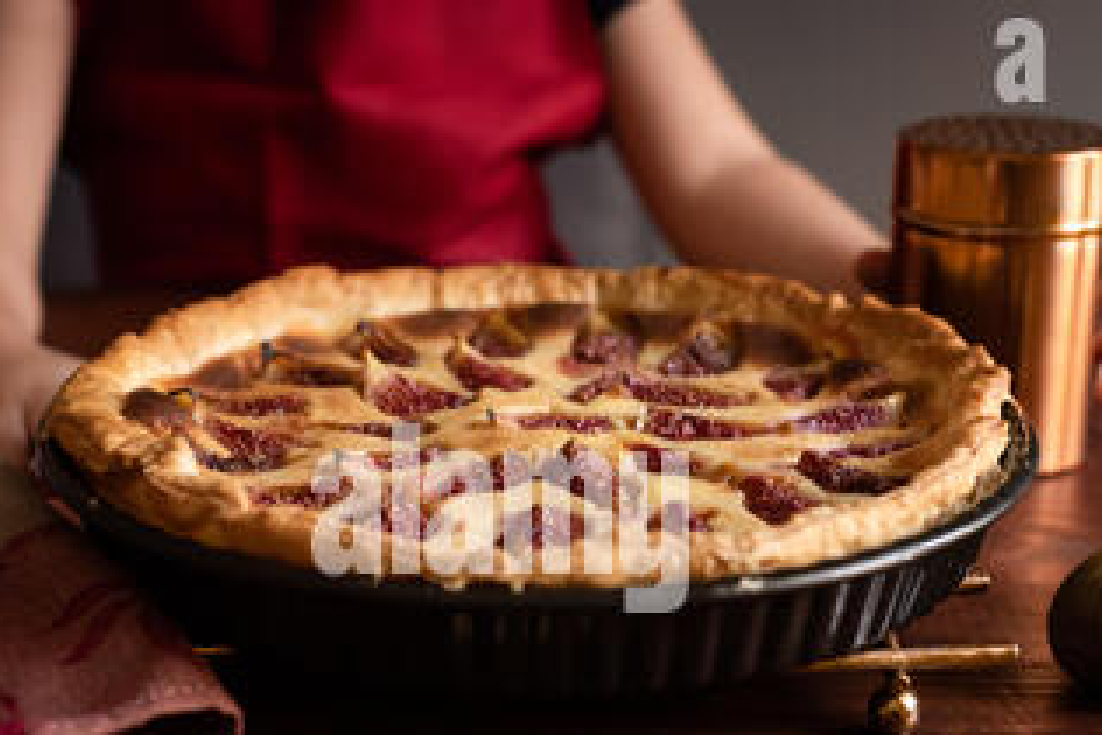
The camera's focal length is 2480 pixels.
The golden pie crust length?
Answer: Physically, the golden pie crust is about 0.285 m in length.
